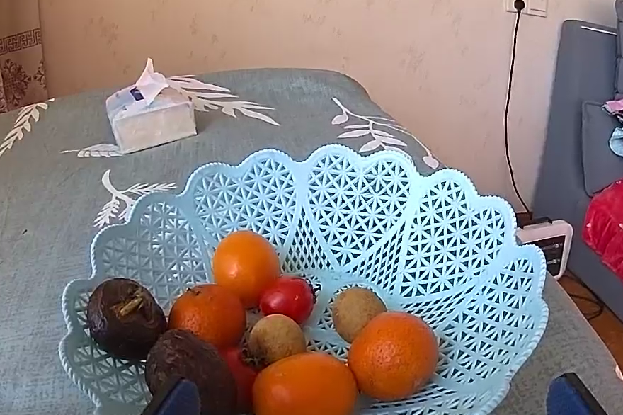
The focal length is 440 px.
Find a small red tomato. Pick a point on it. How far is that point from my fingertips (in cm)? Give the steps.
Where the fingertips would meet: at (372, 378), depth ≈ 12.9 cm
Small red tomato: at (289, 296), depth ≈ 20.9 cm
Ahead = object depth - fingertip depth = 20.9 - 12.9 = 8.0 cm
Right of the fingertips ≈ -4.0 cm
Down from the fingertips ≈ -1.8 cm
Total distance = √(ahead² + right² + down²) = √(8.0² + (-4.0)² + (-1.8)²) = 9.1 cm
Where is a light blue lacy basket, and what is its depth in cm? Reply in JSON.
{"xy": [344, 219], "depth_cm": 27.0}
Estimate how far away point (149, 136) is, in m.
0.415
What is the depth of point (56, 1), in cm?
85.1
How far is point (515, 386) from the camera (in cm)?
18.5
